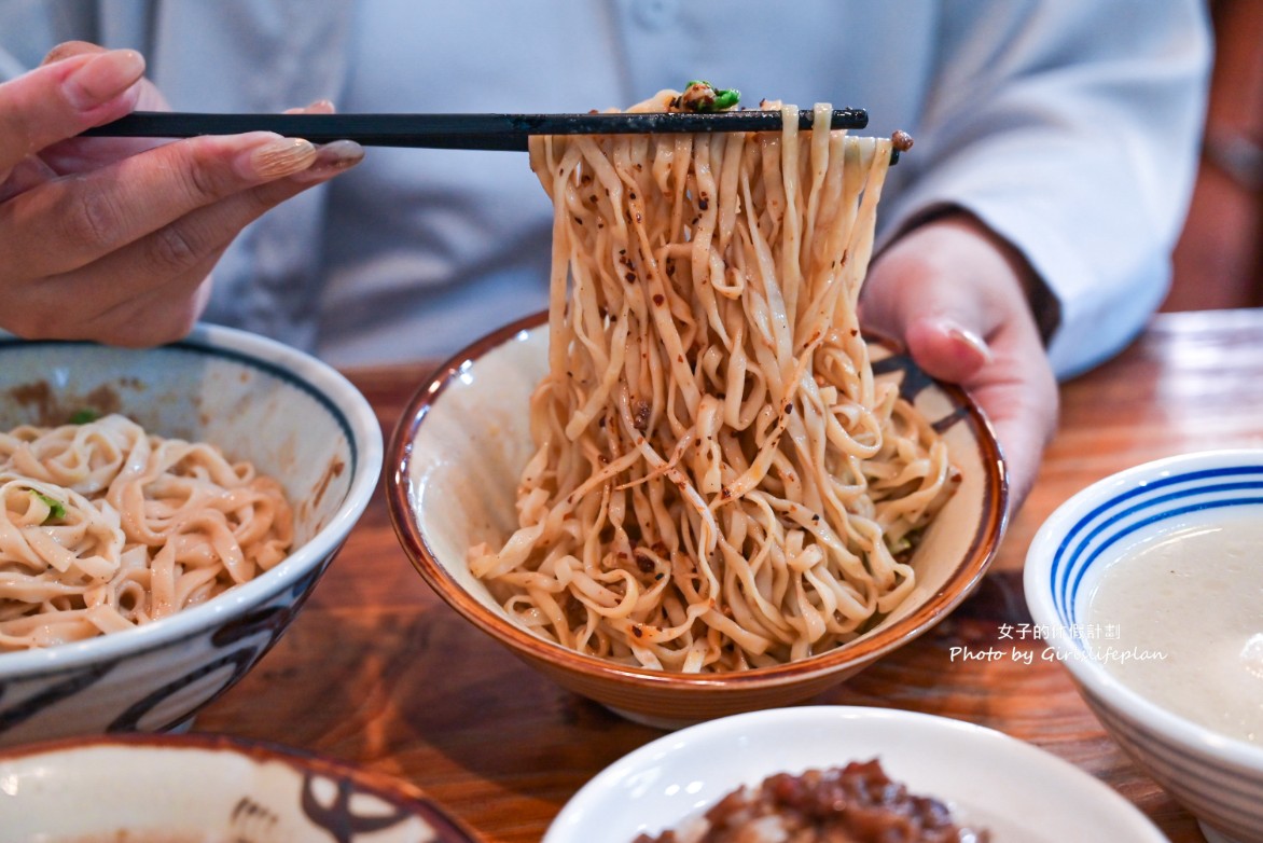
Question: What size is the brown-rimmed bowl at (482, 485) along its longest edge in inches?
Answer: Around 6.1 inches, longest side.

